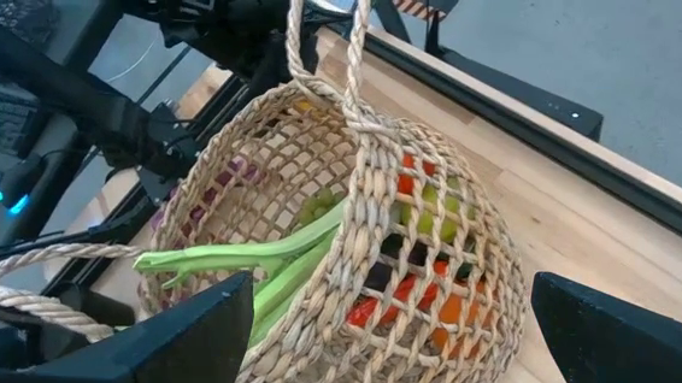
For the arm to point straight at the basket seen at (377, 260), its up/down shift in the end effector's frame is 6cm down.
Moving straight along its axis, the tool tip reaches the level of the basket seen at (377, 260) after 13cm.
